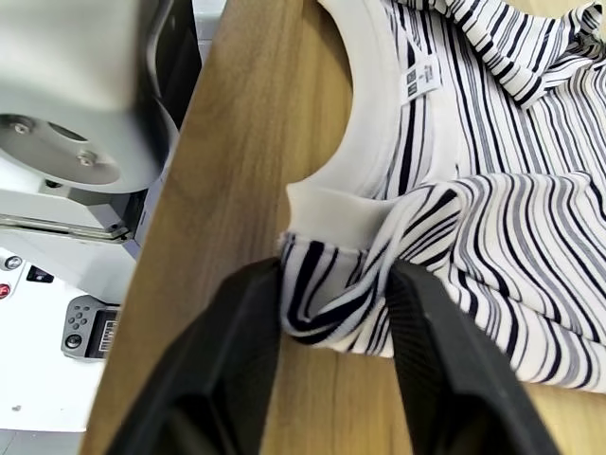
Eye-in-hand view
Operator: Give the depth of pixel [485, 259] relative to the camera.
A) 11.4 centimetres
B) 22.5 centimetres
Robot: A
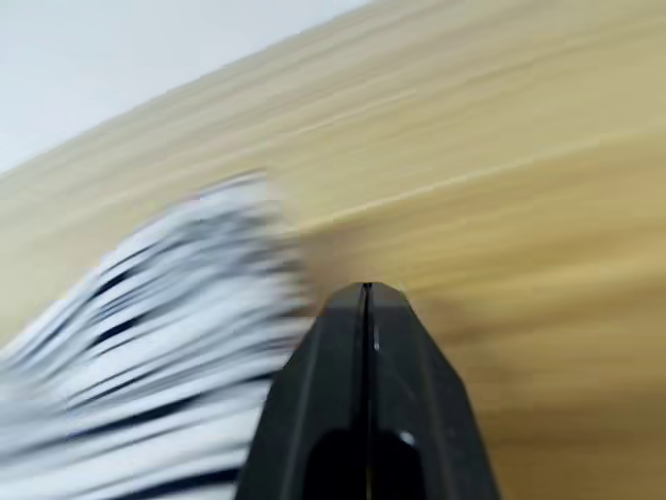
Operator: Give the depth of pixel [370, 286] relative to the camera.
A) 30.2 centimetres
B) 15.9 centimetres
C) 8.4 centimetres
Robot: C
